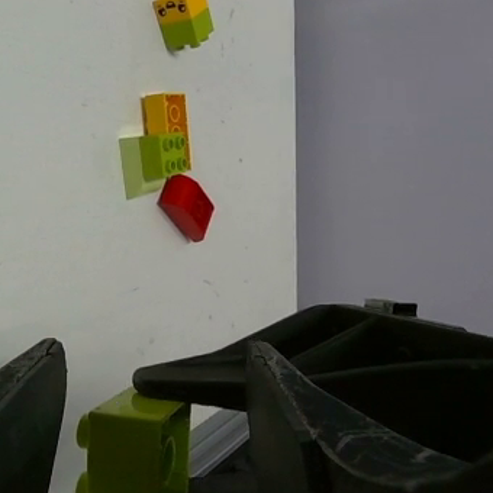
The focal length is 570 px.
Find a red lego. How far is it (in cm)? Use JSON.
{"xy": [186, 209], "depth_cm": 48.9}
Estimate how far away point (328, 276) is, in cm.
80.0
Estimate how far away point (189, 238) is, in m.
0.53
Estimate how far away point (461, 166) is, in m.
0.68
